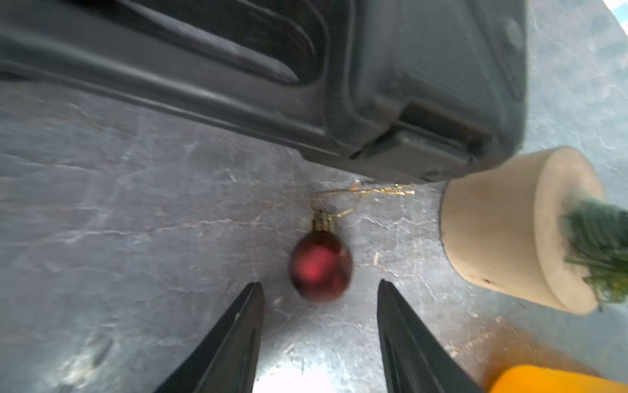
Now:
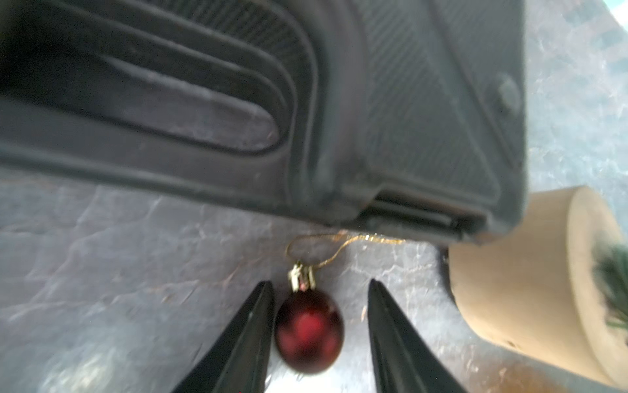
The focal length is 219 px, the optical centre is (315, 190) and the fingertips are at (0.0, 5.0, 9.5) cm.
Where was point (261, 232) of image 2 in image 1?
[284, 180]
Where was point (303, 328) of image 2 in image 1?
[317, 260]
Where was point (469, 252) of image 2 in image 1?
[458, 203]
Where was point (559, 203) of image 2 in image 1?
[538, 160]
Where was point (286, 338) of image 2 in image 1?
[301, 267]
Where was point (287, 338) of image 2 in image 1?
[302, 267]
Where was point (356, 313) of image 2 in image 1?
[369, 258]
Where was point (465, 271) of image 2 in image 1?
[453, 221]
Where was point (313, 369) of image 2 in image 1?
[324, 298]
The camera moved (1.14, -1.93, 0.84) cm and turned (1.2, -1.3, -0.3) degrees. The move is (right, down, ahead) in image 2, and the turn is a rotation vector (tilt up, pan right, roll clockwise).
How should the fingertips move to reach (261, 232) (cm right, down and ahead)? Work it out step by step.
Match in image 1: (284, 180)
Lens distortion: small
Corrected for the turn = (284, 180) rotated by (-1.2, 1.3, 0.3) degrees = (289, 184)
Parallax in y = 184 - 232 = -48 px
Pixels from centre = 184 - 190 = -6 px
Depth = (focal length * move down - pixels from centre * move ahead) / parallax = (219 * (-1.93) - (-6) * 0.84) / (-48) = (-422.67 - (-5.04)) / (-48) = -417.63 / (-48) = 8.7 cm
Right of the camera = (x - centre x) * depth / focal length = (261 - 315) * 8.7 / 219 = -2.1 cm
Down from the camera = (y - centre y) * depth / focal length = (232 - 190) * 8.7 / 219 = 1.7 cm
From the fingertips = (right, down, depth) - fingertips = (-2.1, 1.7, 8.7) - (0.0, 5.0, 9.5) = (-2.1, -3.3, -0.8) cm
Would the fingertips close on that exact spot? no
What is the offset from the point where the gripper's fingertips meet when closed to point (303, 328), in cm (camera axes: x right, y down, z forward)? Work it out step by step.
Match in image 1: (317, 260)
Lens distortion: small
Corrected for the turn = (317, 260) rotated by (-1.2, 1.3, 0.3) degrees = (322, 265)
Parallax in y = 265 - 328 = -63 px
Pixels from centre = 265 - 190 = 75 px
Depth = (focal length * move down - pixels from centre * move ahead) / parallax = (219 * (-1.93) - 75 * 0.84) / (-63) = (-422.67 - 63) / (-63) = -485.67 / (-63) = 7.7 cm
Right of the camera: about -0.4 cm
Down from the camera: about 4.5 cm
From the fingertips = (right, down, depth) - fingertips = (-0.4, 4.5, 7.7) - (0.0, 5.0, 9.5) = (-0.4, -0.5, -1.8) cm
Would the fingertips close on that exact spot? maybe
